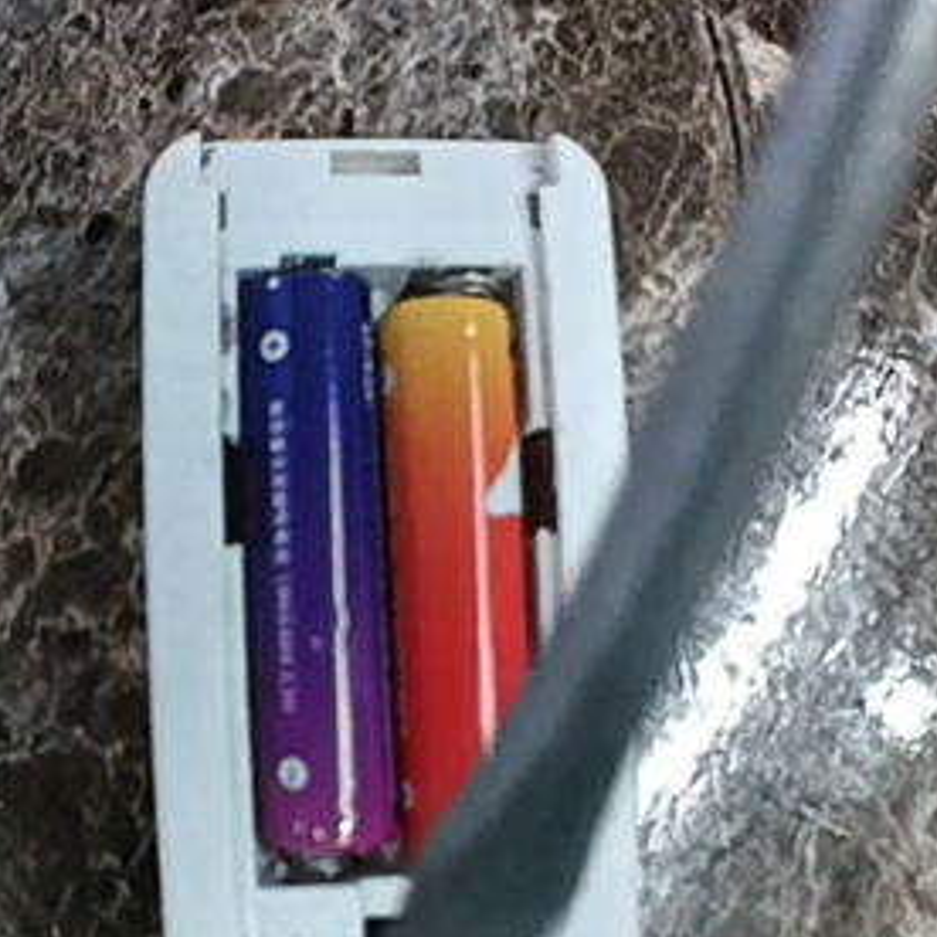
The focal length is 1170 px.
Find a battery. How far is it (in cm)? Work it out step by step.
Pixel: (307, 381)
Edge pixels: (302, 266), (331, 866)
Apparent span = √((331 − 302)² + (866 − 266)²) = 601 px
Physical span ≈ 4.3 cm
Depth = focal length × physical span ÷ apparent span = 1170 × 4.3 ÷ 601 = 8.4 cm
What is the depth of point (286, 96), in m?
0.102
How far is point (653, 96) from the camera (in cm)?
10.7
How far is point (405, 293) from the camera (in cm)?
8.6
